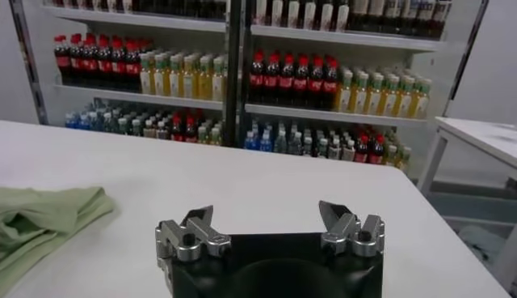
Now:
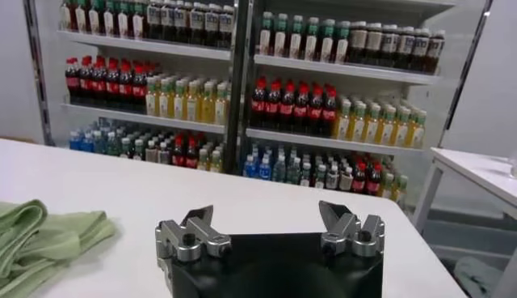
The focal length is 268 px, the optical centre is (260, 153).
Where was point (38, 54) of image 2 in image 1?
[24, 33]
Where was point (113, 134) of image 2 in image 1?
[109, 114]
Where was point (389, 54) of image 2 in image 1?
[393, 20]
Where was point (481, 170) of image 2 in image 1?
[488, 137]
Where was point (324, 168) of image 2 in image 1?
[325, 141]
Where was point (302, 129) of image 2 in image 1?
[302, 102]
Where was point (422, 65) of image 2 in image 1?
[428, 30]
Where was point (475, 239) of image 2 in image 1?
[477, 209]
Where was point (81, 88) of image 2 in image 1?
[73, 68]
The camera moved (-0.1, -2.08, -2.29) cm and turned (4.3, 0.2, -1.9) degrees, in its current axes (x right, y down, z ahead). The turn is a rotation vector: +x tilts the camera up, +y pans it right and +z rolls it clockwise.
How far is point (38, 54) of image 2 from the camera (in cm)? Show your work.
Same point in image 1: (24, 33)
Lens distortion: small
Corrected for the turn = (24, 33) rotated by (-4.3, -0.2, 1.9) degrees = (33, 49)
Parallax in x = 33 - 38 = -5 px, too small to triangulate
Depth ≈ 125.1 cm
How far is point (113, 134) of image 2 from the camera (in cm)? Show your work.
Same point in image 1: (109, 114)
Lens distortion: small
Corrected for the turn = (109, 114) rotated by (-4.3, -0.2, 1.9) degrees = (110, 129)
Parallax in y = 129 - 134 = -5 px, too small to triangulate
Depth ≈ 143.8 cm
